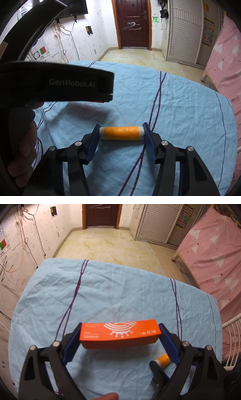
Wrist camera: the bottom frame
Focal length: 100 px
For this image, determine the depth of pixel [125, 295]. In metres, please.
I'd estimate 0.165 m.
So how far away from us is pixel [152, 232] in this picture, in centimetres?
Looks like 149.4 cm.
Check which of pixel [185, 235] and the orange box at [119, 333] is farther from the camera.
It would be pixel [185, 235].
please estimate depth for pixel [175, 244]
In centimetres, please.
Its depth is about 175.7 cm.
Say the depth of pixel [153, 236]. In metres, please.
About 1.593 m from the camera.
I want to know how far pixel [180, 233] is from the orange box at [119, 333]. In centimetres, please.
It comes to 253.6 cm.
